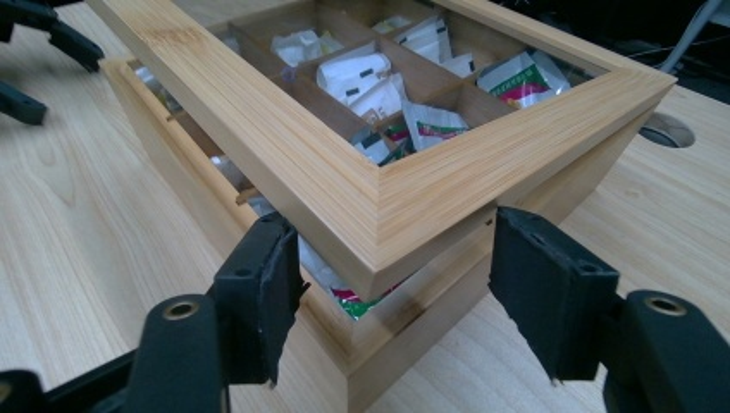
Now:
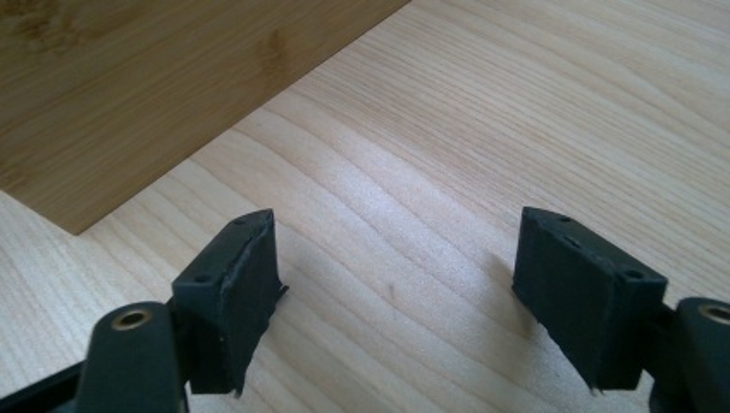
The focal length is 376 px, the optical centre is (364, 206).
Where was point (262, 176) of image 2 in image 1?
[467, 390]
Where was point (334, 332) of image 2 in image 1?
out of view
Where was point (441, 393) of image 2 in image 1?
out of view
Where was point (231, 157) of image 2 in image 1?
[442, 370]
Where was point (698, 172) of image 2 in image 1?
out of view
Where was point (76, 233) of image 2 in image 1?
out of view
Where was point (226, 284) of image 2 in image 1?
on the gripper
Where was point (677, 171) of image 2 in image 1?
out of view
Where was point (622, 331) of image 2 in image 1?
on the gripper
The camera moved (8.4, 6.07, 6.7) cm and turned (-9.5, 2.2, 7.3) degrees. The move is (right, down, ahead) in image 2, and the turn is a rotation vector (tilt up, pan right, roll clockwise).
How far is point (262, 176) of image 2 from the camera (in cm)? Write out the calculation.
Same point in image 1: (467, 390)
Lens distortion: small
Without the rotation = (467, 390) rotated by (9.5, -2.2, -7.3) degrees = (463, 304)
Disparity in x = 463 - 262 = 201 px
Pixels from centre = 463 - 364 = 99 px
Depth = (focal length * move right - pixels from centre * move ahead) / disparity = (376 * 8.4 - 99 * 6.7) / 201 = (3158.4 - 663.3) / 201 = 2495.1 / 201 = 12.4 cm
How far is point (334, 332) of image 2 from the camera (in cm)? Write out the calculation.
Same point in image 1: out of view, so can't triangulate
Depth ~ 9.8 cm
